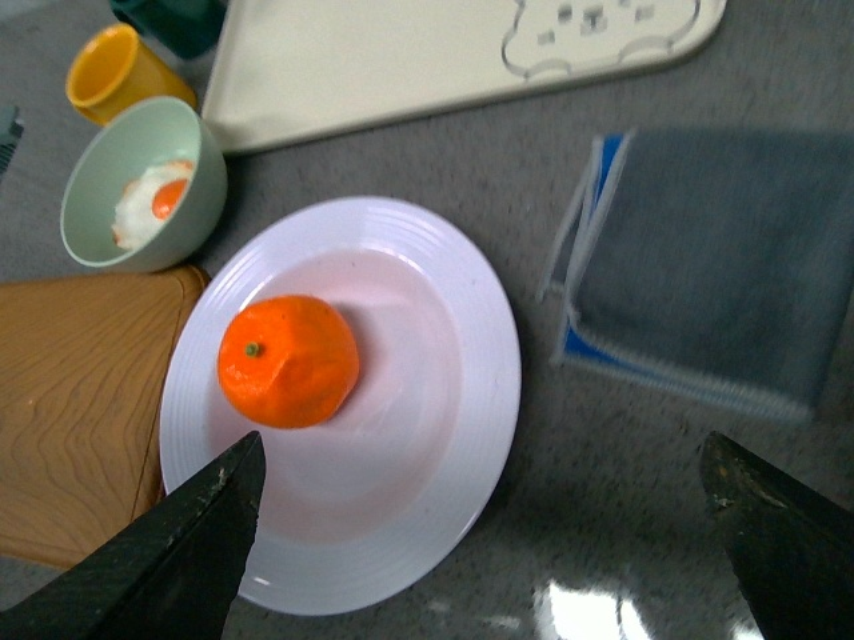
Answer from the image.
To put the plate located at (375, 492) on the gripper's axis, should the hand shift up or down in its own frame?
down
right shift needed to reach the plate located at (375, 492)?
nope
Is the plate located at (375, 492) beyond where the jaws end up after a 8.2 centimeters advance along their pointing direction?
yep
